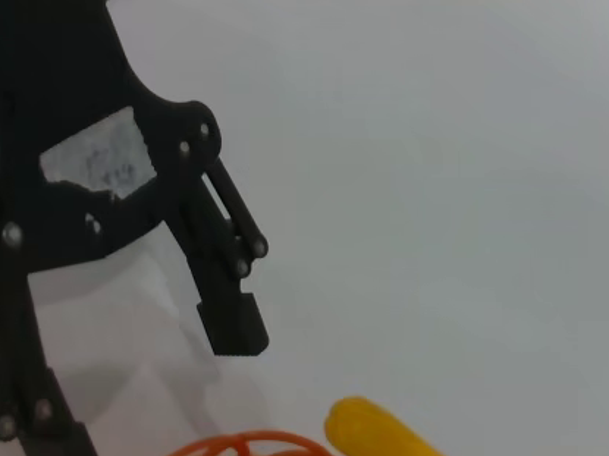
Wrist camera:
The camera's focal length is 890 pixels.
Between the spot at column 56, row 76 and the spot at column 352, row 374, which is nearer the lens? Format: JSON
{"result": "spot at column 56, row 76"}
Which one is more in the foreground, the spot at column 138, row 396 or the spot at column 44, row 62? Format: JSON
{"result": "spot at column 44, row 62"}
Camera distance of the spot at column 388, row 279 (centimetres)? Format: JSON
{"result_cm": 36.3}
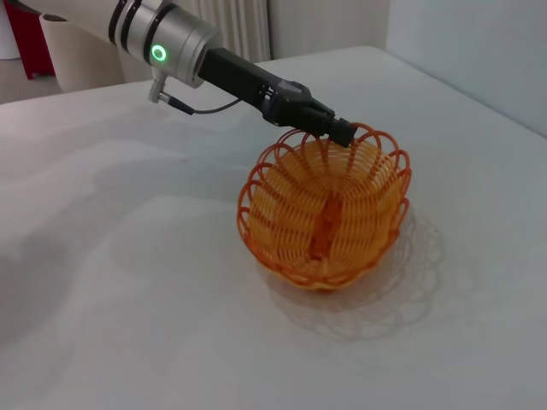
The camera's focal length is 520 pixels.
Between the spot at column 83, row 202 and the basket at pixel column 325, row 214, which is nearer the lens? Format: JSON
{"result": "basket at pixel column 325, row 214"}
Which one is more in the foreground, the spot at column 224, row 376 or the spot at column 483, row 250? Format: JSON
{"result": "spot at column 224, row 376"}
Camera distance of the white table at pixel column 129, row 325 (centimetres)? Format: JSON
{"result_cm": 35.3}
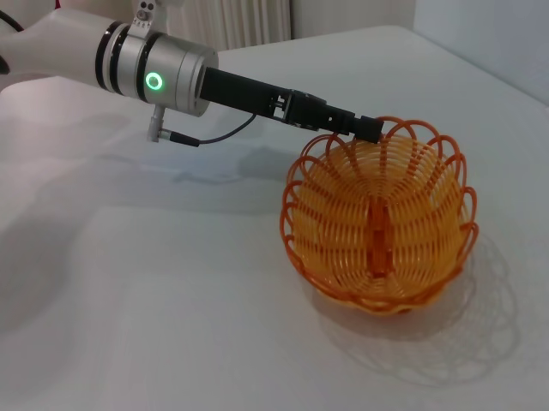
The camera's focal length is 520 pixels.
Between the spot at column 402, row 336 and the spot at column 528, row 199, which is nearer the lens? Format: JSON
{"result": "spot at column 402, row 336"}
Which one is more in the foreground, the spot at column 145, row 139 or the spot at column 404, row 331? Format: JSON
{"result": "spot at column 404, row 331"}
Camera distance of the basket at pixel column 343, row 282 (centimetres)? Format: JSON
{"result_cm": 34.1}
